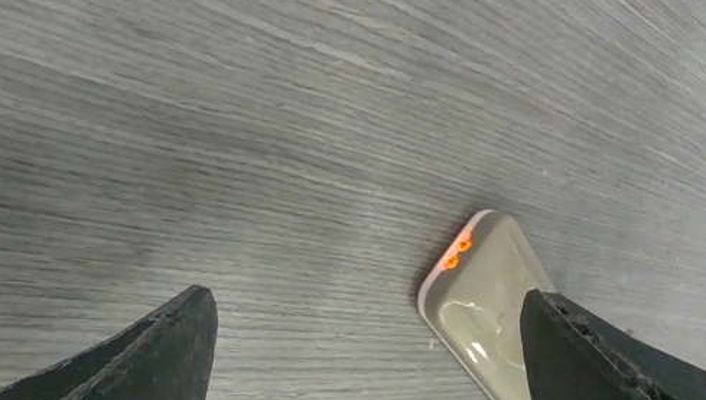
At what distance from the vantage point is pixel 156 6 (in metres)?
0.153

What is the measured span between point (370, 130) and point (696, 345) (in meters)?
0.310

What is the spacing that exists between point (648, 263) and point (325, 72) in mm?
230

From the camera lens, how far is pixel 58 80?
14.4 centimetres

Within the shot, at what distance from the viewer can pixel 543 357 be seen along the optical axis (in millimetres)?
126

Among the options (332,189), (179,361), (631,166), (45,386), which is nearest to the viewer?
(45,386)

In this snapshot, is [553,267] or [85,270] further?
[553,267]

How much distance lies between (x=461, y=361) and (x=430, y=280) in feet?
0.109

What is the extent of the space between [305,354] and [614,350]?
0.118m

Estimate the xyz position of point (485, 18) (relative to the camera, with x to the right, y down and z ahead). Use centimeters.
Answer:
(4.7, -6.3, 21.8)

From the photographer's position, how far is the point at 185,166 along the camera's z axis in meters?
0.165

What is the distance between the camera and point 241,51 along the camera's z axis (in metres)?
0.168

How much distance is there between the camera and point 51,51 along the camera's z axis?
0.466 ft

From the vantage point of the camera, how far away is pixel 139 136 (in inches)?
6.16

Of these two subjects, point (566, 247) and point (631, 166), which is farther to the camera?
point (631, 166)

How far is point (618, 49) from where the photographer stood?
0.270 metres

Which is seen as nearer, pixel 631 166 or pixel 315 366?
pixel 315 366

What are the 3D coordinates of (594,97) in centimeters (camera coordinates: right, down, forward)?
(10.5, -4.4, 26.5)

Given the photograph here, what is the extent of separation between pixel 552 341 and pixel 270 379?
0.101 meters

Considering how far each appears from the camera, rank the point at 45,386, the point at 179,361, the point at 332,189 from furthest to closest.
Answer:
the point at 332,189, the point at 179,361, the point at 45,386

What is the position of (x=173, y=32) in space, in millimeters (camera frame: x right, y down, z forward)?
(-43, -41, 157)

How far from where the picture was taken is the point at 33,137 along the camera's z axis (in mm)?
143

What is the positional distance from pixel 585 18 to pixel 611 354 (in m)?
0.191
